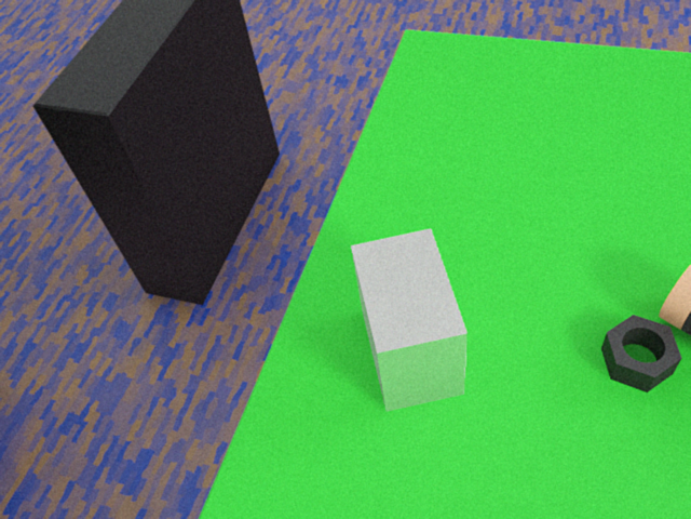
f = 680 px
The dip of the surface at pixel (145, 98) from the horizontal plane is 90 degrees.
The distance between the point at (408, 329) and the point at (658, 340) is 164 mm.
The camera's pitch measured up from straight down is 38 degrees.
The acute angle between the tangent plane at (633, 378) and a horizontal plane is 90 degrees.
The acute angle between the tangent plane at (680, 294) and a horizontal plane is 47 degrees.
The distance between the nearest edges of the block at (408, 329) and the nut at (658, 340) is 91 mm.
